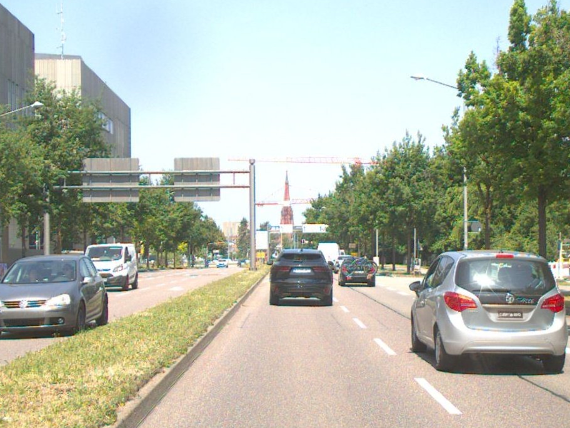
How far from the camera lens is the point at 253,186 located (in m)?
72.9

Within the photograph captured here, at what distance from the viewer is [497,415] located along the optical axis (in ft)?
31.5

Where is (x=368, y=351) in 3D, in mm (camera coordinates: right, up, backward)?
(1326, -2085, -15931)

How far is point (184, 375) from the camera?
12618 millimetres

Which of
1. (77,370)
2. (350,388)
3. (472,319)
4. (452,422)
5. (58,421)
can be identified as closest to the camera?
(58,421)

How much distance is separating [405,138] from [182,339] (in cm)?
6120

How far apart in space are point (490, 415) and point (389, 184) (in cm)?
6284

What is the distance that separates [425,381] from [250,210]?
60780 millimetres

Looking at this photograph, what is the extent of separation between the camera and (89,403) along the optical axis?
859 centimetres

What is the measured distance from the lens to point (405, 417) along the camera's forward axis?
31.1 feet

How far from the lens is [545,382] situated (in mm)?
12210

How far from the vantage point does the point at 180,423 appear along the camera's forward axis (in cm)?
915

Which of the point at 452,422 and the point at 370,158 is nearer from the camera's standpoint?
the point at 452,422

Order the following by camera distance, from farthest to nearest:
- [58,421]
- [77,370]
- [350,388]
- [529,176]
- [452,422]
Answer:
[529,176]
[350,388]
[77,370]
[452,422]
[58,421]

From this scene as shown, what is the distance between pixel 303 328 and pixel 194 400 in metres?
10.7

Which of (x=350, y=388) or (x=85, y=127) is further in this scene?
(x=85, y=127)

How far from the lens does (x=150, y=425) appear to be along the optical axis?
9.01 m

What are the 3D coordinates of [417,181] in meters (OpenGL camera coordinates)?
(9.76, 2.30, -74.35)

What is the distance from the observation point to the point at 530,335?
12387mm

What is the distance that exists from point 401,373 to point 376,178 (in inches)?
2446

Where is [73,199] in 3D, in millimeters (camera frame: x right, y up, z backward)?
(-15835, 1043, -76388)

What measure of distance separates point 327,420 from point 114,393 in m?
1.98

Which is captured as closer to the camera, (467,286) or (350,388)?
(350,388)
